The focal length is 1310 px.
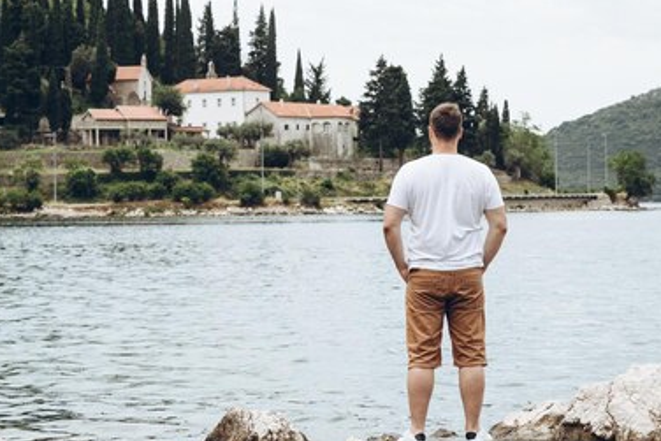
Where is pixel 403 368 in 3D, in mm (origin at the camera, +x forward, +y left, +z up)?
(22231, -1235, -2504)

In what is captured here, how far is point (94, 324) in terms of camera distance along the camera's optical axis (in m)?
30.9

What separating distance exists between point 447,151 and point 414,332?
1.51 m

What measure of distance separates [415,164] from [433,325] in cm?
133

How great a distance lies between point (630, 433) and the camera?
11441 mm

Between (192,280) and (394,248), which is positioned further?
(192,280)

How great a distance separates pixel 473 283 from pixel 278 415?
2.59 meters

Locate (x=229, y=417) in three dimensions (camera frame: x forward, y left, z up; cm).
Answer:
(1208, 94, -183)

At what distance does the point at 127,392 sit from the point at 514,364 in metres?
7.69

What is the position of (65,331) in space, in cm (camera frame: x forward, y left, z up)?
(2913, 593, -249)

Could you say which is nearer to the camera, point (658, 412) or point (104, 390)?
point (658, 412)

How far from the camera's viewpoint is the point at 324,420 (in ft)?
52.9

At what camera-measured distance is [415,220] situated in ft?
34.9

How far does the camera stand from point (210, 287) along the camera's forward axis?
44.0 m

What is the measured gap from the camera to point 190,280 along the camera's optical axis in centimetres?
4706

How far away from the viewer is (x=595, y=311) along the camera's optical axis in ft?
116

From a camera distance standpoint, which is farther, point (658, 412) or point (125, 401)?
point (125, 401)

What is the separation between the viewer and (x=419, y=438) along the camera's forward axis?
11.5 m

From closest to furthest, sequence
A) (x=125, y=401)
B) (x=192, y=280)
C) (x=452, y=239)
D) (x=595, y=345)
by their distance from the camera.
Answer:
(x=452, y=239) < (x=125, y=401) < (x=595, y=345) < (x=192, y=280)

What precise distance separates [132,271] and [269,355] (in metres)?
28.2

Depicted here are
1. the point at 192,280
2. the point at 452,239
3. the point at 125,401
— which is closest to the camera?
the point at 452,239

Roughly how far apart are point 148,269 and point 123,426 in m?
37.7

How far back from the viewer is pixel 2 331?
29.0 meters
